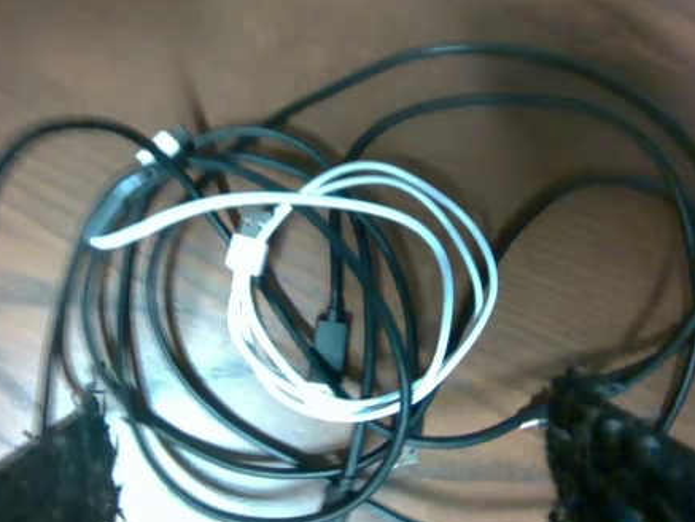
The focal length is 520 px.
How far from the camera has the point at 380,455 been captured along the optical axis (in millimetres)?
221

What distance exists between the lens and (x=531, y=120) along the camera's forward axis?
0.770ft

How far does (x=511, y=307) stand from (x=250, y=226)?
0.118 meters

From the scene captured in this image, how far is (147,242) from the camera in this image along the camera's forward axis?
0.222 meters

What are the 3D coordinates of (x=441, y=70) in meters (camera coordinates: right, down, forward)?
(0.042, -0.085, 0.233)

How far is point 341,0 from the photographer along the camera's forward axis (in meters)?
0.232

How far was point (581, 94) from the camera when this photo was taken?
0.237 meters

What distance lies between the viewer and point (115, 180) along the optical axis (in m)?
0.221

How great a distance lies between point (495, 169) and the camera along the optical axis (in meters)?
0.233

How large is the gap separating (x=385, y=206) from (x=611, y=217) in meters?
0.100

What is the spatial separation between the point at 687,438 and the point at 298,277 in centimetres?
18.3

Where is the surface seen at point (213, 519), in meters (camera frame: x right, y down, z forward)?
(-0.058, 0.111, 0.218)

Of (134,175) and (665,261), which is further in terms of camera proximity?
(665,261)

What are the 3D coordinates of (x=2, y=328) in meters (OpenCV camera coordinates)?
(-0.151, 0.030, 0.216)

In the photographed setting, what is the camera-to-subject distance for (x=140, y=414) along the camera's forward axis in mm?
217

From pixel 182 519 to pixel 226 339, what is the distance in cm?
7.9

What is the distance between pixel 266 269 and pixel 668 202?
0.181m

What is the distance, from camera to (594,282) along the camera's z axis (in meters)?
0.233

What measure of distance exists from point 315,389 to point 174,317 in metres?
0.069
